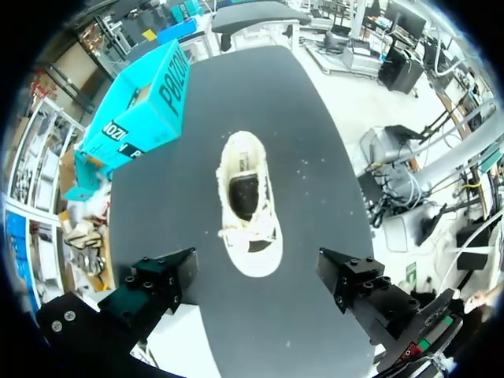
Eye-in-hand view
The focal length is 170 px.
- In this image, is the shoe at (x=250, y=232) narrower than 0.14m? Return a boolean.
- true
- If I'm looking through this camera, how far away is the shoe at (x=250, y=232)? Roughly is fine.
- It's about 23cm away.
